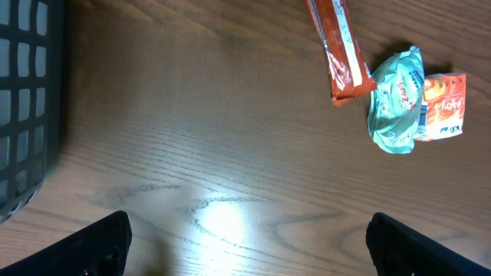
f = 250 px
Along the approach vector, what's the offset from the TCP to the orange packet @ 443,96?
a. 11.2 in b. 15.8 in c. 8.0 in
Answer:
c
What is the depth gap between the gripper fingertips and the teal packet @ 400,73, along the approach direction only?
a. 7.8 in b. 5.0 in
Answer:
a
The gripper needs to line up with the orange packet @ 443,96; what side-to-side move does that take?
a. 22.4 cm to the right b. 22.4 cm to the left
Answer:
a
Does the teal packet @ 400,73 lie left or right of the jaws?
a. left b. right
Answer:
b
